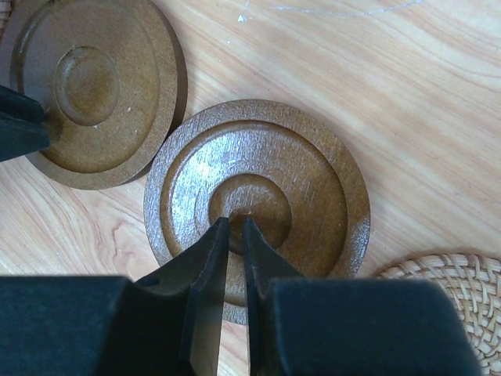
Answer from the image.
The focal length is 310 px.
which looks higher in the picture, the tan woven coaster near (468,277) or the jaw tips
The jaw tips are higher in the picture.

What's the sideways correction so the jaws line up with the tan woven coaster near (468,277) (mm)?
Approximately 102 millimetres right.

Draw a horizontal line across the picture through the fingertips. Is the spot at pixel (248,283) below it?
Yes.

